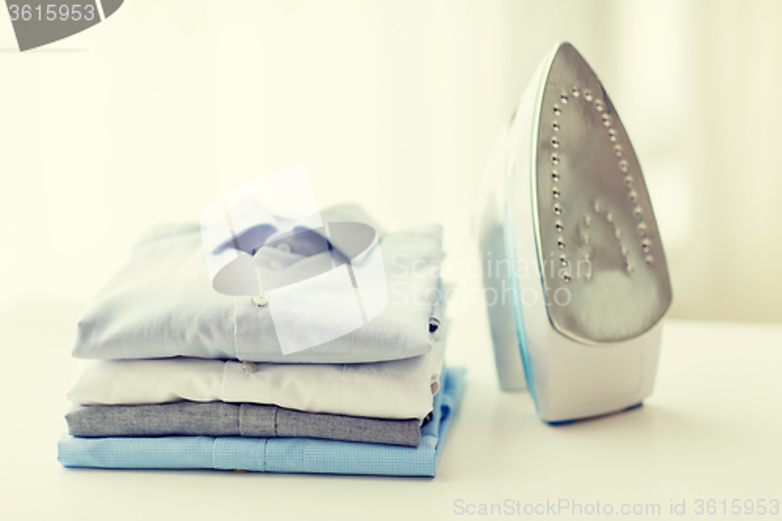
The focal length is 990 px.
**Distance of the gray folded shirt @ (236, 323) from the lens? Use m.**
0.644

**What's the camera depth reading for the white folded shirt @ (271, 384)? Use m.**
0.655

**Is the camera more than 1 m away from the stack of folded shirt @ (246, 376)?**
No.

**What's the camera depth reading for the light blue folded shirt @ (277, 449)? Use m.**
0.658

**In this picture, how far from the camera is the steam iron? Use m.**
0.707

